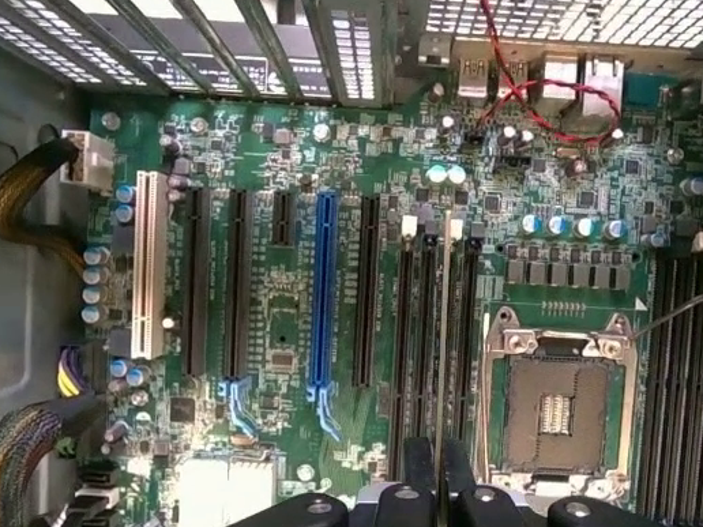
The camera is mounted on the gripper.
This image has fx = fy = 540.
Which horizontal direction in the camera image points from the blue socket at [322, 290] toward the white socket at [149, 262]: left or right? -> Left.
Suppose two copies of the CPU socket at [555, 405] slid sideways at the same speed in opposite directions. Which way, right or left, is the one that exits the photo first going? -> Right.
Sliding the blue socket at [322, 290] straight sideways in the image until it meets the CPU socket at [555, 405], which direction would it travel: left or right? -> Right.
Were the photo printed and hung upside down on a wall, which of the CPU socket at [555, 405] or the white socket at [149, 262] would be seen nearer the floor? -> The white socket.
